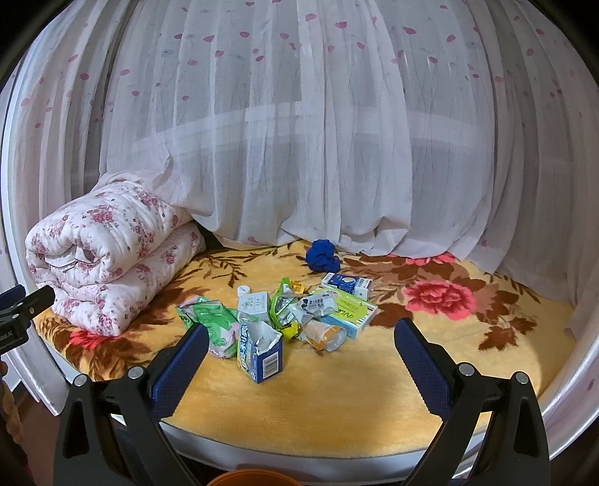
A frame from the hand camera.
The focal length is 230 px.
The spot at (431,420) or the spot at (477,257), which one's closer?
The spot at (431,420).
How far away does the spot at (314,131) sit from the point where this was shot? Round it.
60 cm.
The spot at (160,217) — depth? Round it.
55 cm.
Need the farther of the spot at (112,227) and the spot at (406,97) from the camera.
The spot at (406,97).
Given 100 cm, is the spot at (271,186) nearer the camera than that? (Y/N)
Y.
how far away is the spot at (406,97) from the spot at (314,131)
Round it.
33 cm.
